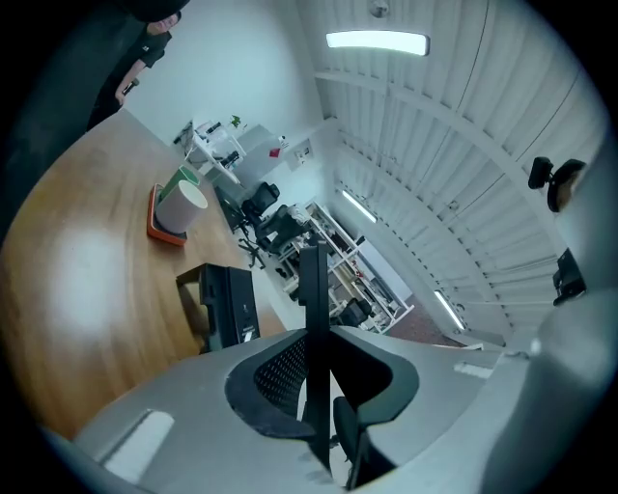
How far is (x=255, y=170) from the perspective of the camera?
182.3 cm

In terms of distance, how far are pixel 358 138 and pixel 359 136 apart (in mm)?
63

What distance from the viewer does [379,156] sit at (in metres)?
2.048

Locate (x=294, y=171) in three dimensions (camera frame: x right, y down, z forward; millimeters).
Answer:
(-318, -1524, 2666)

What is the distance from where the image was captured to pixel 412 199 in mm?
2018

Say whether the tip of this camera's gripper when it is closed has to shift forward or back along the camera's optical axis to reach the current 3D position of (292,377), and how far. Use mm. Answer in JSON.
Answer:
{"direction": "back", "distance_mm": 36}

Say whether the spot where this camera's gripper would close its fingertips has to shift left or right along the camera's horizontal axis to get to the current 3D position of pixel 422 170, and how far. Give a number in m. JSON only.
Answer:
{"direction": "right", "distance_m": 1.524}

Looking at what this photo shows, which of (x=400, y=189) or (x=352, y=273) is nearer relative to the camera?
(x=400, y=189)

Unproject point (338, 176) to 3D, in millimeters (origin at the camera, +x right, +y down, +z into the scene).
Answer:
(735, -1950, 3651)

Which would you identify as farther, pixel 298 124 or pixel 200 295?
pixel 298 124

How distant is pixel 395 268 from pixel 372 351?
3953mm

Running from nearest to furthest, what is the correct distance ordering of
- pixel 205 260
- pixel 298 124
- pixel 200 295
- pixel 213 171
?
1. pixel 200 295
2. pixel 205 260
3. pixel 213 171
4. pixel 298 124

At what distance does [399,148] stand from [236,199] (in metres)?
2.504

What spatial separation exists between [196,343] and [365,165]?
2964 millimetres

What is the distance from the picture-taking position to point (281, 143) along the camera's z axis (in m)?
1.745

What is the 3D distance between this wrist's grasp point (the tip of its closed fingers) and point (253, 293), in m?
0.206

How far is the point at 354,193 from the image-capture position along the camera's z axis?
11.990 feet

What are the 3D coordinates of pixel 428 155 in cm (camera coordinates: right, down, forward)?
(147.0, -116.5, 135.0)

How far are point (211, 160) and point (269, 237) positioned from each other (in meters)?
1.187

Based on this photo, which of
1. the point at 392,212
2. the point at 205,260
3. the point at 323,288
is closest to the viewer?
the point at 323,288

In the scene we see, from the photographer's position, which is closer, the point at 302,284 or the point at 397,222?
the point at 302,284

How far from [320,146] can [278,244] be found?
6.915ft

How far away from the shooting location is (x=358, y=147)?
2.336 metres

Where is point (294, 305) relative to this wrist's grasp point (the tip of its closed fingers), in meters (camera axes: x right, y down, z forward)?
(-0.314, 0.970, 2.380)

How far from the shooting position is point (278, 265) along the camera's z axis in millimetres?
3239

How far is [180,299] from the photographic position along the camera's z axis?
7.42 inches

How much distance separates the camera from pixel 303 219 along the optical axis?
5.964 ft
